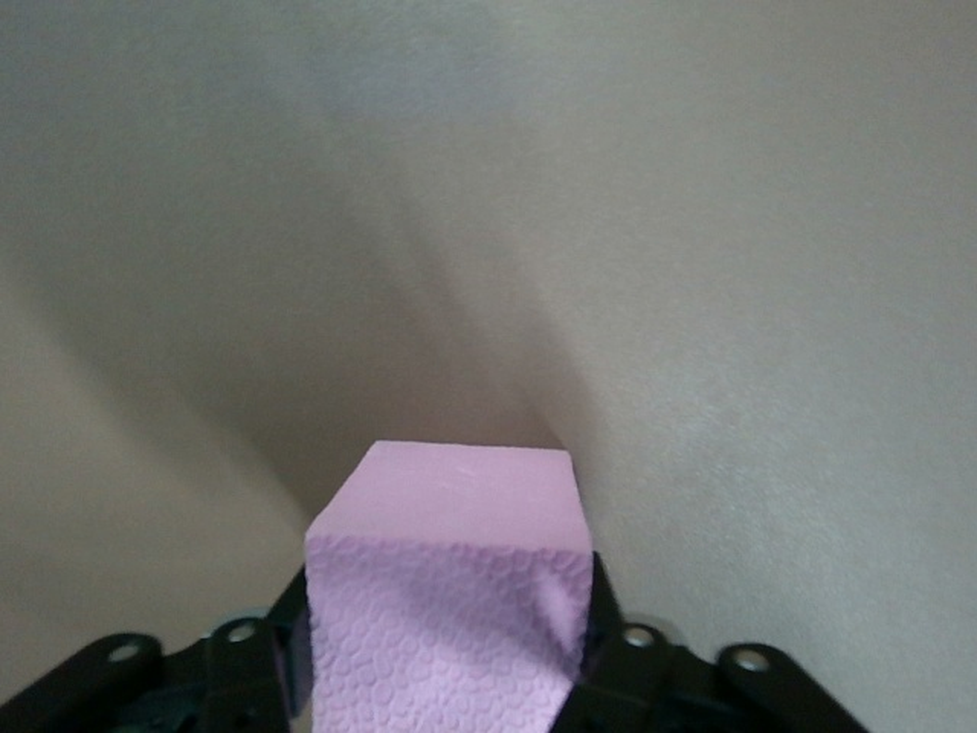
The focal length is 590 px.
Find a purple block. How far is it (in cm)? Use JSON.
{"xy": [449, 553], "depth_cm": 12.2}
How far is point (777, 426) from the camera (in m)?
0.173
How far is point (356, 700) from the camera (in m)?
0.128
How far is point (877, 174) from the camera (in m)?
0.157
